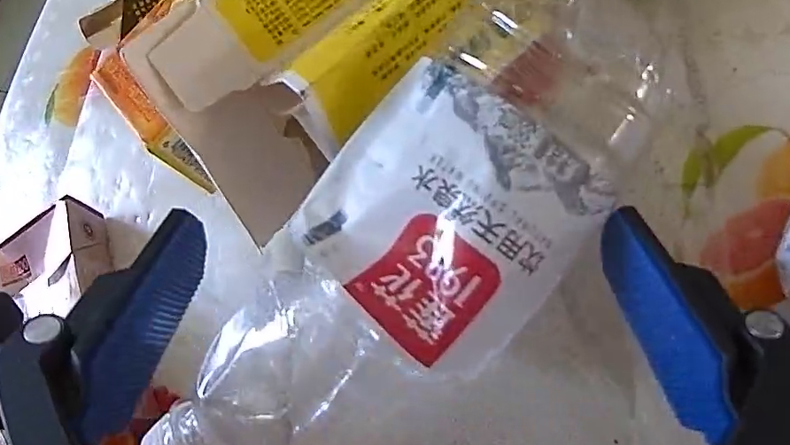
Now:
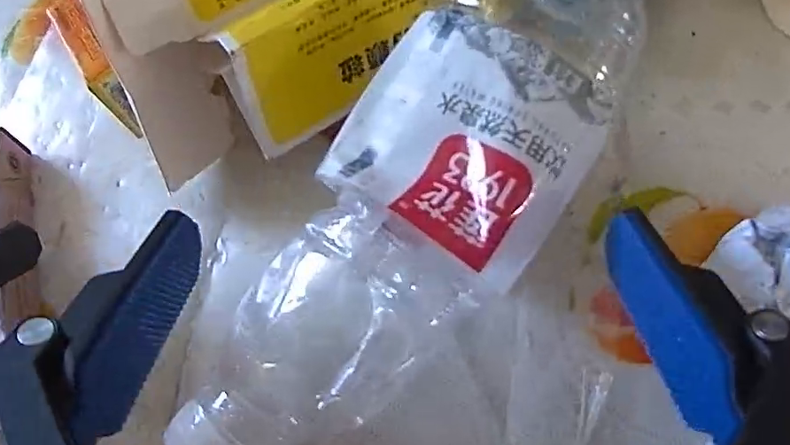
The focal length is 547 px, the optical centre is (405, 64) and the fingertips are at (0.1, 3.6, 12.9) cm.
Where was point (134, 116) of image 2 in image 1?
[203, 171]
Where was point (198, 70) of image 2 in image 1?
[267, 114]
